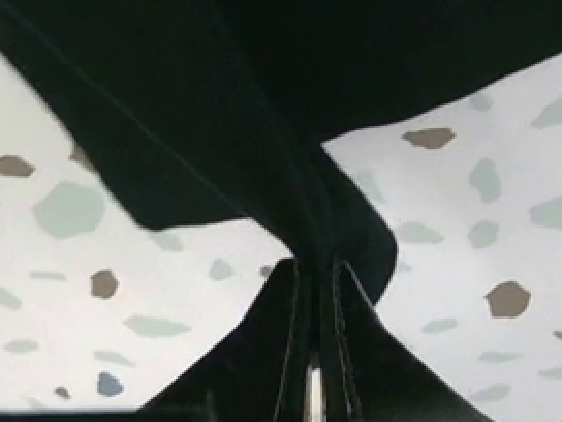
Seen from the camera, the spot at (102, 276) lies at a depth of 0.250 meters.
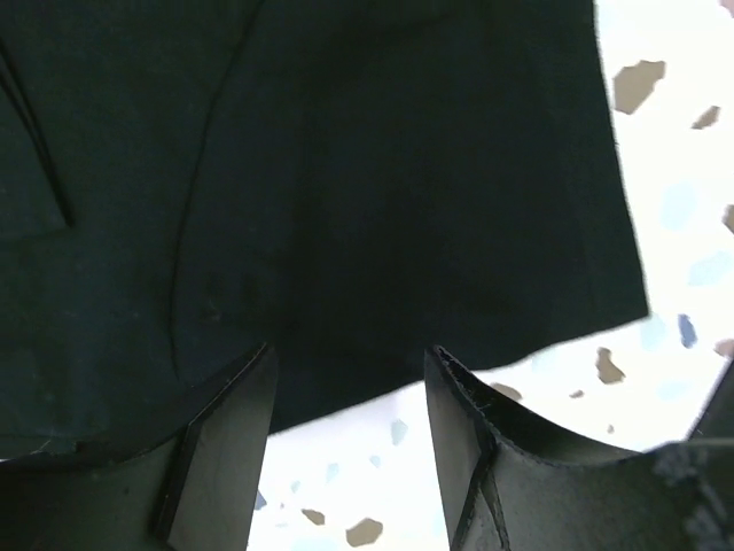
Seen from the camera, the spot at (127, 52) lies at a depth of 0.145 meters.
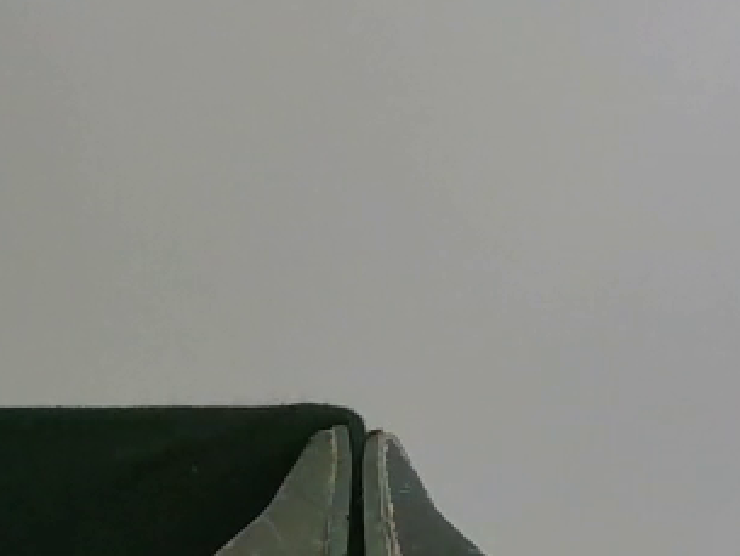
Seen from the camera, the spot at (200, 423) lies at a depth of 0.166 meters.
